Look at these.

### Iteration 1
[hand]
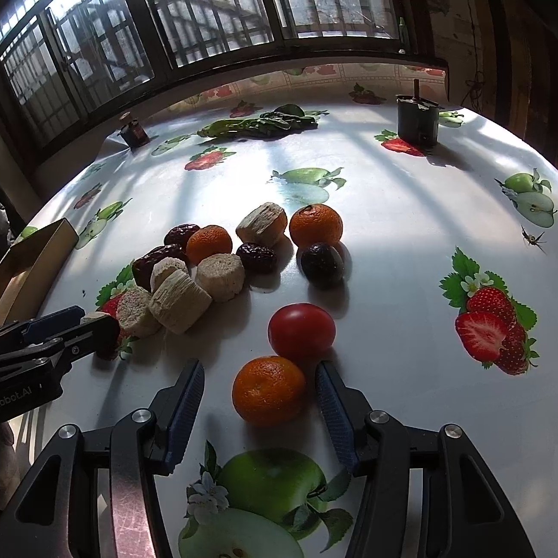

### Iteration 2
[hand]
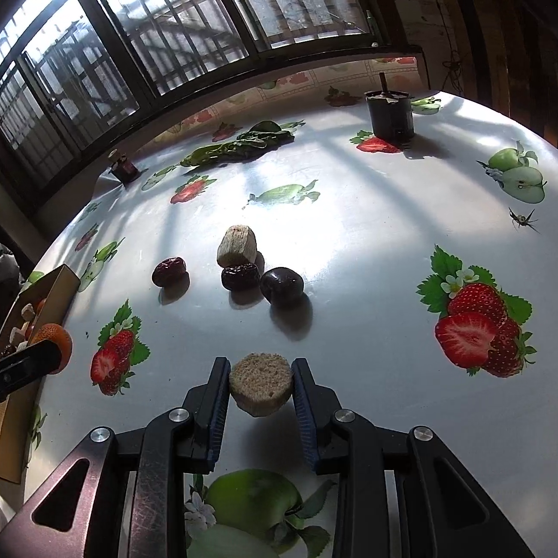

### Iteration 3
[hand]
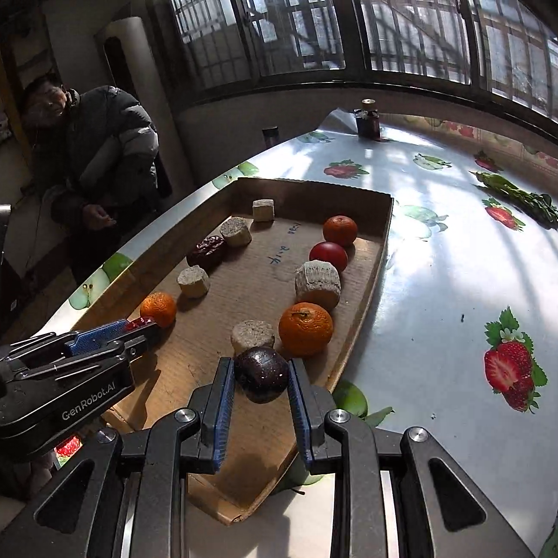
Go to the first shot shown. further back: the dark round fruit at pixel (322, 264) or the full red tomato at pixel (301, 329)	dark round fruit
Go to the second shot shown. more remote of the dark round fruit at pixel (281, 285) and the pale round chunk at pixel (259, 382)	dark round fruit
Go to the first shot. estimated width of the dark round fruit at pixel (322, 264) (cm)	2.4
